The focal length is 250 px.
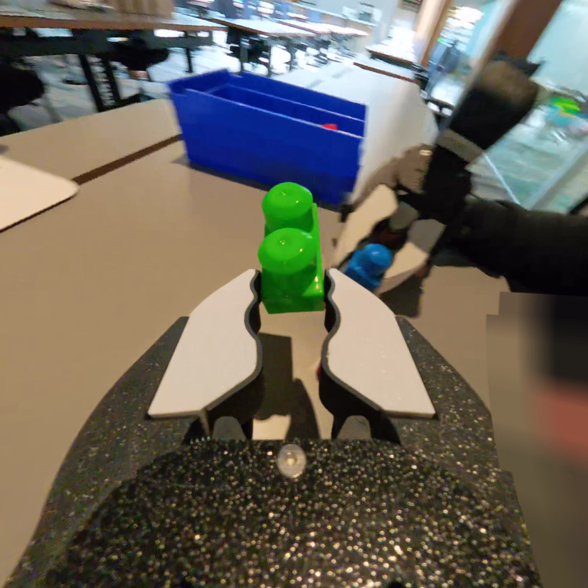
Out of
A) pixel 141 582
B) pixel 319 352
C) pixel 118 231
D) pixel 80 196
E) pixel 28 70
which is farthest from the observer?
pixel 28 70

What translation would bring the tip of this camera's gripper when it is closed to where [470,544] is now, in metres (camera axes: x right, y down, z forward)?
(0.029, 0.051, -0.104)

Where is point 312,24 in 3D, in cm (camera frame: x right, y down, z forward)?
(36.6, -531.6, 487.4)

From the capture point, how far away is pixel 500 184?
3.15 meters

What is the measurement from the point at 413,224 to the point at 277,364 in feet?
0.59

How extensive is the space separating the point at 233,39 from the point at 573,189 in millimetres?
4439

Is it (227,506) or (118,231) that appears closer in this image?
(227,506)

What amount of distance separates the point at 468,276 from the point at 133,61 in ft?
9.78

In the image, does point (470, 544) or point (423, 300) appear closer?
point (470, 544)

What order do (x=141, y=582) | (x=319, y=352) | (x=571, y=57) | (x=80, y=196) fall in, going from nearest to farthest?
(x=141, y=582) < (x=319, y=352) < (x=80, y=196) < (x=571, y=57)

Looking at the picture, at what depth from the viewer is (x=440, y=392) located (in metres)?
0.07

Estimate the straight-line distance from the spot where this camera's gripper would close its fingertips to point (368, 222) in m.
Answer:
0.13

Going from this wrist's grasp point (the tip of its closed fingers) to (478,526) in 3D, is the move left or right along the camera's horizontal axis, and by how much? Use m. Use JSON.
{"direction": "right", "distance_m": 0.032}

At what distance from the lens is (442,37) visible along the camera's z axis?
4.13m

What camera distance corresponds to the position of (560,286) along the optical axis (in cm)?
32.9

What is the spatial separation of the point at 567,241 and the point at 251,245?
1.305ft

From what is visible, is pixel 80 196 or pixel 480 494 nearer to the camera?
pixel 480 494

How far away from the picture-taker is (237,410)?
2.72 inches

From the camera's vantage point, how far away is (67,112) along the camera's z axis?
2300 millimetres

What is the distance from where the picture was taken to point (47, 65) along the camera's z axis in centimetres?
303.8

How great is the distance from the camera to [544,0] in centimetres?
98.7

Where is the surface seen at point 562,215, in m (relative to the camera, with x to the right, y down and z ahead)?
(0.351, -0.103, 0.323)

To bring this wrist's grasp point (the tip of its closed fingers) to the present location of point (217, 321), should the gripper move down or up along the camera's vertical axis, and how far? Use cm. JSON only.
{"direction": "down", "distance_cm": 2.0}

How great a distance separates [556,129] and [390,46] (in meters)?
3.40

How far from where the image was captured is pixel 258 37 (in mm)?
3477

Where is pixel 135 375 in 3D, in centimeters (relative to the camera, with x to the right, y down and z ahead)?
(-4.6, 2.3, 7.1)

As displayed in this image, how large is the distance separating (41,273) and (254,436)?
0.24 metres
